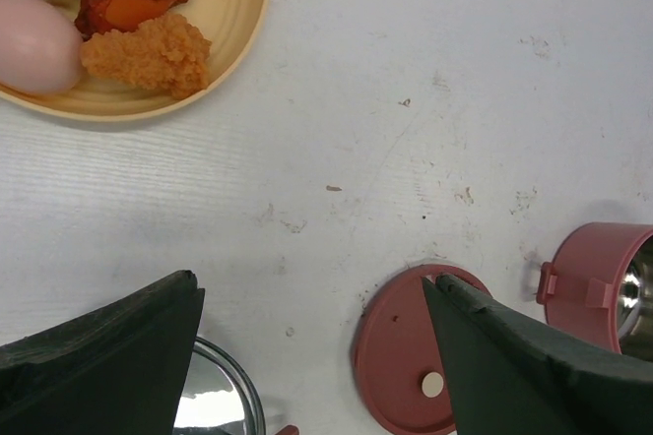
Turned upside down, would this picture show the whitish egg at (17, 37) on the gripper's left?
no
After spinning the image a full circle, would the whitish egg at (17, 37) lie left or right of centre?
left
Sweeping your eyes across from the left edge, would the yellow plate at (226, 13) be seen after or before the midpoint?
before
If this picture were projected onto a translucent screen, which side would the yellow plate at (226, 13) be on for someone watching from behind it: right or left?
right
